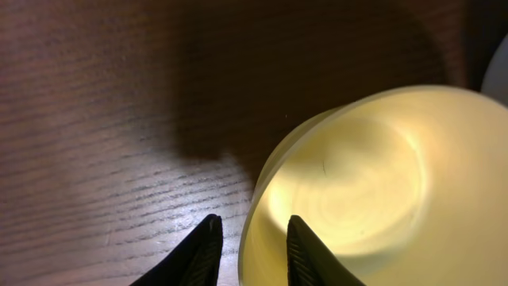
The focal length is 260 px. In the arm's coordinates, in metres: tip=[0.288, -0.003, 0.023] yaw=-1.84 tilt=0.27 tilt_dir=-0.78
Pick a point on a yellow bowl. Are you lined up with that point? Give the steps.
Yellow bowl: pixel (386, 170)
Spot straight below the gripper: (241, 198)
Offset right in the image ≈ 0.063 m
Offset up in the image ≈ 0.019 m
Image right, in the arm's axes = (cos(yaw), sin(yaw)) = (cos(-1.84), sin(-1.84)) = (-0.266, -0.964)
Image up, in the arm's axes = (-sin(yaw), cos(yaw)) = (0.964, -0.266)
Move = offset right × image right + offset up × image up = 0.063 × (-0.266, -0.964) + 0.019 × (0.964, -0.266) = (0.002, -0.066) m
Target = tip + move = (0.288, -0.003) + (0.002, -0.066) = (0.290, -0.069) m
Distance to move = √(0.002² + (-0.066)²) = 0.066 m
Lined up (within 0.02 m)? 0.066 ≥ 0.02, so no
